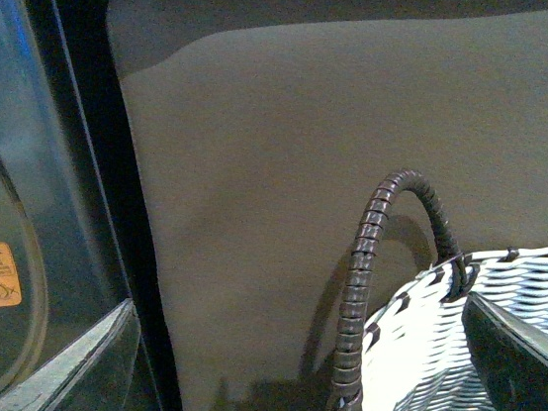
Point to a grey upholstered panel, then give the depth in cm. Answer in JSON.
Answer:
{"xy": [289, 145], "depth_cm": 25.1}

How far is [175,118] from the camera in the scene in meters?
0.24

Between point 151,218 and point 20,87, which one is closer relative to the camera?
point 20,87

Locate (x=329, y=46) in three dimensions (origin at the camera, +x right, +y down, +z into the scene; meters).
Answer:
(0.031, -0.089, 0.225)

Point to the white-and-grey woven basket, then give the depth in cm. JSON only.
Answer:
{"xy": [416, 372], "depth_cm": 29.4}

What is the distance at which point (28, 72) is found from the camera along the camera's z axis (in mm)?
217

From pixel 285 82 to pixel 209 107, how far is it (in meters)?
0.05

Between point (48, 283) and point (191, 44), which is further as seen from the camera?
point (48, 283)

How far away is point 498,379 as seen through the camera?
8.6cm

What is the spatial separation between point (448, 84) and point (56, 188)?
25.0 cm

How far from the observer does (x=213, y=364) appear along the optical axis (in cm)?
34.1

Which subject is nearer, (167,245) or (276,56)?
(276,56)

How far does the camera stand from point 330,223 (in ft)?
0.91

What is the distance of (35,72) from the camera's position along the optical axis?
21.8cm

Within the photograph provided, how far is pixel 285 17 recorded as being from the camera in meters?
0.22

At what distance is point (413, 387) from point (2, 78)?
35.5 cm

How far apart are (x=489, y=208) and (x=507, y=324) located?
21.2cm

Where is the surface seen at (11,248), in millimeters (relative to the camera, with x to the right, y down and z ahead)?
(-191, 31, 276)

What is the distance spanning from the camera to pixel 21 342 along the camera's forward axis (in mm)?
318
